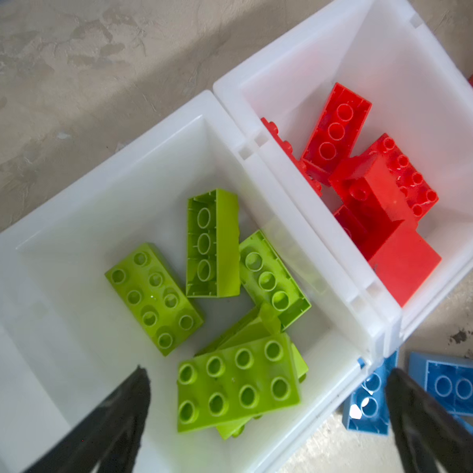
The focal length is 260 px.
Operator: Suppose the lime green studded plastic brick @ (141,278) is to be moved into the lime green lego @ (236,383)'s column of the photo. Is the needed shift toward the right?
Robot: yes
Operator: If sunlight bounced off a mirror at the lime green lego @ (236,383) and landed on the lime green studded plastic brick @ (141,278), which way in the frame would the reflected light travel, left or right?
Robot: left
Operator: Reading the picture as a north-up map, is the blue lego @ (467,385) further north than the lime green studded plastic brick @ (141,278)?
Robot: no
